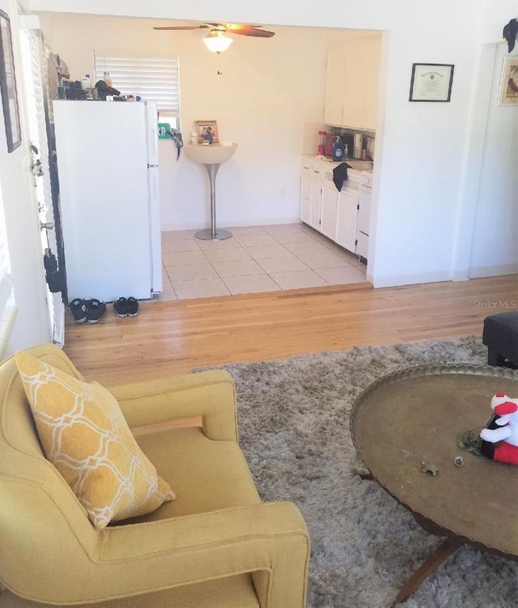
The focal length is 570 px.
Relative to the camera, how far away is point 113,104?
3.99 m

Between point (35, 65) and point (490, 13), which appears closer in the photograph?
point (35, 65)

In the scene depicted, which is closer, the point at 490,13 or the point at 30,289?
the point at 30,289

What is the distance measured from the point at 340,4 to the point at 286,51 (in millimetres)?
2482

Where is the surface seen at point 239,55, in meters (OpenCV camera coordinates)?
(-0.21, -2.74, 6.32)

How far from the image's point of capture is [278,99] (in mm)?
6617

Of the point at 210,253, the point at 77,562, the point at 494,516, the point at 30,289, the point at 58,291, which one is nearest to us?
the point at 77,562

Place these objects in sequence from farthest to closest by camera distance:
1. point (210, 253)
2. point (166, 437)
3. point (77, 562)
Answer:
1. point (210, 253)
2. point (166, 437)
3. point (77, 562)

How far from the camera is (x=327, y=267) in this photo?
5375 mm

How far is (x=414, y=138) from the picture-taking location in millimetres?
4559

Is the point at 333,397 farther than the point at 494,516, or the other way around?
the point at 333,397

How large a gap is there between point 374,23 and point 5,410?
393cm

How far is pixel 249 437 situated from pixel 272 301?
1945 mm

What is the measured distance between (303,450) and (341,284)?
2.53 meters

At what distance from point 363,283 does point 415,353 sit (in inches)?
57.2

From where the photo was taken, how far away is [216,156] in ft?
19.9

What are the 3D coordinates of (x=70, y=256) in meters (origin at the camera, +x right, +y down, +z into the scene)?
(-1.39, -0.35, 4.25)

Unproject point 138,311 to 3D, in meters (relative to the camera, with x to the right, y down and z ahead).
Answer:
(-0.90, 0.05, 4.29)

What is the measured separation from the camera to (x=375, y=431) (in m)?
1.97

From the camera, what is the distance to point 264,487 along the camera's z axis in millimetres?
2330

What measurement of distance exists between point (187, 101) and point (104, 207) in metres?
2.64

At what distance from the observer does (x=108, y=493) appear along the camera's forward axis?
4.30ft

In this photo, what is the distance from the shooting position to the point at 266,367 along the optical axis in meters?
3.36
